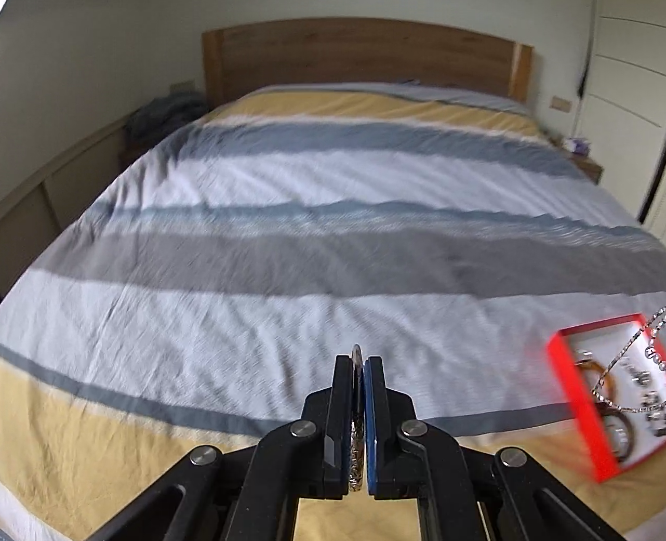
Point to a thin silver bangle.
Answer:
(357,428)

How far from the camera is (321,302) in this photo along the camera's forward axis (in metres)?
0.422

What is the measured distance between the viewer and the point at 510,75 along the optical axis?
1.376 metres

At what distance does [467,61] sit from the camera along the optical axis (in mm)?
1371

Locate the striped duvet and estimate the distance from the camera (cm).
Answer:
(324, 262), 49.1 cm

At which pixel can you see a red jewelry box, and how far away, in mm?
(565, 386), 294 mm

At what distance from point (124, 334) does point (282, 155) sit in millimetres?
659

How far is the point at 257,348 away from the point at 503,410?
0.952 feet

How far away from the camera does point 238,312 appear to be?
1.354ft

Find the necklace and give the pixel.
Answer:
(658,364)

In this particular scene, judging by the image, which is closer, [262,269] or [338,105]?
[262,269]

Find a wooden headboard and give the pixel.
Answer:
(365, 54)

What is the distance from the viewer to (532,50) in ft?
4.067

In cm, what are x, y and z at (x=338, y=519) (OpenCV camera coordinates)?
(0.0, 21.4, 21.5)

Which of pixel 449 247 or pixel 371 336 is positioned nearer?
pixel 371 336

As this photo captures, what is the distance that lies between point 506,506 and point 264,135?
3.814 feet

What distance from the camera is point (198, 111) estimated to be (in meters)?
1.506

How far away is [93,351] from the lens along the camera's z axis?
0.340 m

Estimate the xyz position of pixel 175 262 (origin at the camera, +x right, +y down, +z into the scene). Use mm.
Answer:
(-267, -15, 496)

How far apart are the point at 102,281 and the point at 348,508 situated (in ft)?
1.651

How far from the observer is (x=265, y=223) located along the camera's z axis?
58.5cm
